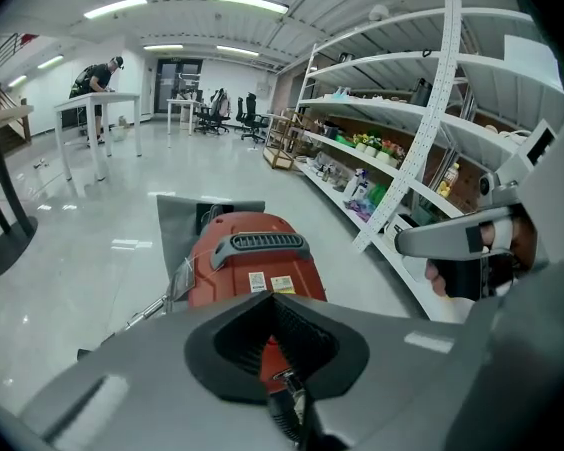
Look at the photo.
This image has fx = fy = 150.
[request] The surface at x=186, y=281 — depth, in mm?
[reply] 180 mm.
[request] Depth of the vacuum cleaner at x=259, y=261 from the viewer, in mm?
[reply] 207 mm.
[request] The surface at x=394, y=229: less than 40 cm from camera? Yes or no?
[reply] No.
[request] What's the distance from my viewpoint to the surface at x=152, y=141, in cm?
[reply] 184.3 cm.
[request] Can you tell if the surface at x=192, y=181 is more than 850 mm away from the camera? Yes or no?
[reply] Yes.
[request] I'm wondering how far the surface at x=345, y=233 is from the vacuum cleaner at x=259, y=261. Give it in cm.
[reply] 111.2 cm.
